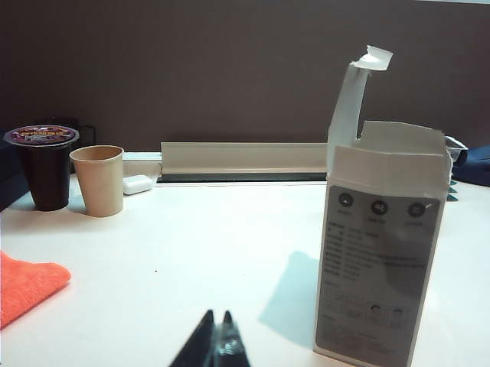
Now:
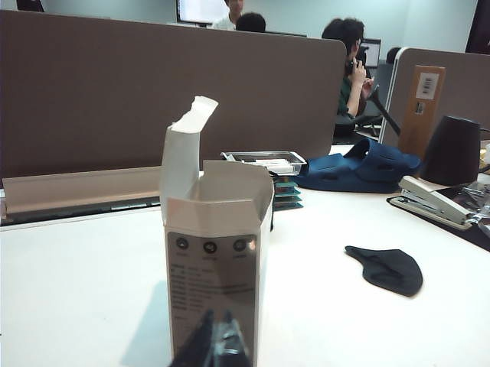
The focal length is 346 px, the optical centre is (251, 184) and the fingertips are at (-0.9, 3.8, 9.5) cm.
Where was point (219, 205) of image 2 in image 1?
[399, 157]
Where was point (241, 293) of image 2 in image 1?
[408, 268]
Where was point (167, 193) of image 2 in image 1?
[335, 142]
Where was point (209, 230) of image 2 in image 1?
[382, 186]
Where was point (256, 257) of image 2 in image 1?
[434, 227]
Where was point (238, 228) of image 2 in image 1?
[419, 189]
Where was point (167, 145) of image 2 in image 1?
[345, 84]
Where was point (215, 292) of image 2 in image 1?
[377, 261]
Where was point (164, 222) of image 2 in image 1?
[329, 174]
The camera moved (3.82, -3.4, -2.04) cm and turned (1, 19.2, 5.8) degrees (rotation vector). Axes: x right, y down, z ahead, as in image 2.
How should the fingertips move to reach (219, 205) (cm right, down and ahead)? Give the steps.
Match in image 1: (399, 157)
Lens distortion: small
Without the rotation = (399, 157) rotated by (-1, -19.2, -5.8) degrees = (272, 157)
Parallax in x = 272 - 219 = 53 px
Pixels from centre = 272 - 251 = 21 px
Depth = (focal length × move right - pixels from centre × move ahead) / parallax = (346 × 3.82 - 21 × (-2.04)) / 53 = (1321.72 - (-42.84)) / 53 = 1364.56 / 53 = 25.7 cm
Right of the camera = (x - centre x) × depth / focal length = (219 - 251) × 25.7 / 346 = -2.4 cm
Down from the camera = (y - centre y) × depth / focal length = (205 - 184) × 25.7 / 346 = 1.6 cm
From the fingertips = (right, down, depth) - fingertips = (-2.4, 1.6, 25.7) - (-0.9, 3.8, 9.5) = (-1.5, -2.2, 16.2) cm
Between the fingers? no
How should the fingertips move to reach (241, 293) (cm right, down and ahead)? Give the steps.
Match in image 1: (408, 268)
Lens distortion: small
Without the rotation = (408, 268) rotated by (-1, -19.2, -5.8) degrees = (290, 257)
Parallax in x = 290 - 241 = 49 px
Pixels from centre = 290 - 251 = 39 px
Depth = (focal length × move right - pixels from centre × move ahead) / parallax = (346 × 3.82 - 39 × (-2.04)) / 49 = (1321.72 - (-79.56)) / 49 = 1401.28 / 49 = 28.6 cm
Right of the camera = (x - centre x) × depth / focal length = (241 - 251) × 28.6 / 346 = -0.8 cm
Down from the camera = (y - centre y) × depth / focal length = (293 - 184) × 28.6 / 346 = 9.0 cm
From the fingertips = (right, down, depth) - fingertips = (-0.8, 9.0, 28.6) - (-0.9, 3.8, 9.5) = (0.1, 5.2, 19.1) cm
Between the fingers? no
